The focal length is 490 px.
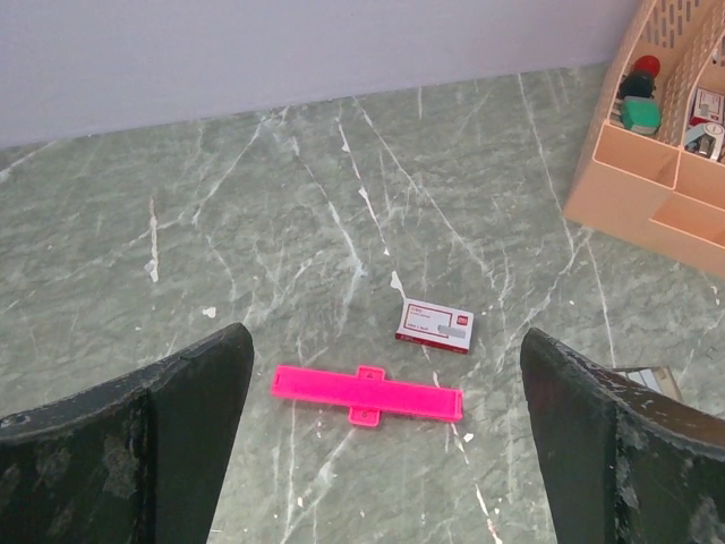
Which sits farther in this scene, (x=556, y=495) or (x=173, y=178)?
(x=173, y=178)

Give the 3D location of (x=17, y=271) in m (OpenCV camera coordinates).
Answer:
(-0.327, 0.000, 0.492)

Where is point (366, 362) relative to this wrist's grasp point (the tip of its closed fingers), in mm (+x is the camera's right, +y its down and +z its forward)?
(-3, 63, 293)

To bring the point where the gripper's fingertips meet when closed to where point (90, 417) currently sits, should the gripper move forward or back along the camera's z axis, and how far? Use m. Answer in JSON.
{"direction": "back", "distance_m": 0.068}

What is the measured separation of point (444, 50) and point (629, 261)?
1.155 feet

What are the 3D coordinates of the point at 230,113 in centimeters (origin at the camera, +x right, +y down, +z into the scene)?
(-16.1, -19.4, 61.8)

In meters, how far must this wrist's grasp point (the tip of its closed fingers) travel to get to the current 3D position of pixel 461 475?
0.292

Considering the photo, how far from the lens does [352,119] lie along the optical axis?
2.023ft

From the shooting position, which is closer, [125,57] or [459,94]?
[125,57]

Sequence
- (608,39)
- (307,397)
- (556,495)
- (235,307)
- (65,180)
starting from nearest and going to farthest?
(556,495) → (307,397) → (235,307) → (65,180) → (608,39)

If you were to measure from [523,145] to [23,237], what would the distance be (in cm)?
55.9

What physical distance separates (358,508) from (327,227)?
27.5 cm

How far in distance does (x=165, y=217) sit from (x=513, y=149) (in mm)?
409

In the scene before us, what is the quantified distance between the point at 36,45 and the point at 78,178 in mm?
131

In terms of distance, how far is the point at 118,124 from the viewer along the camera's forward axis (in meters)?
0.595

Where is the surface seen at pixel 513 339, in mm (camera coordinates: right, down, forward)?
(145, 64, 455)

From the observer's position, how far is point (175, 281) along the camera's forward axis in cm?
48.7

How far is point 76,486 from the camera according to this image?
0.241 feet

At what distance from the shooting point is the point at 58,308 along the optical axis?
470 mm

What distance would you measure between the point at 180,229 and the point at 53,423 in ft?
1.540

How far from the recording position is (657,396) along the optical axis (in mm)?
86

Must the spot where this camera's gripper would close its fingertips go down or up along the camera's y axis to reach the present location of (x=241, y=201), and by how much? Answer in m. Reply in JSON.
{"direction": "up", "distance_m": 0.095}

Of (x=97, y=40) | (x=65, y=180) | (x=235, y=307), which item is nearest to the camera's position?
(x=235, y=307)

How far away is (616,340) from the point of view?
1.494 ft

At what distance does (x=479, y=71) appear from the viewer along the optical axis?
26.21 inches

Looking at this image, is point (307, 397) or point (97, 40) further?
point (97, 40)

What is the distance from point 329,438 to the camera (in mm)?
407
